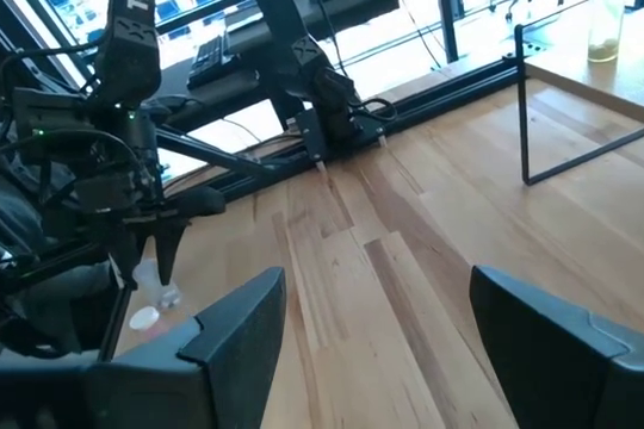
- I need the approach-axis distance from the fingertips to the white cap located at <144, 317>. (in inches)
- 8.8 inches more.
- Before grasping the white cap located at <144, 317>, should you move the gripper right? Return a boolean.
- false
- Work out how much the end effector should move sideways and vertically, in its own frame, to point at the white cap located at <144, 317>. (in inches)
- Shift 8.3 inches left and 6.8 inches down.
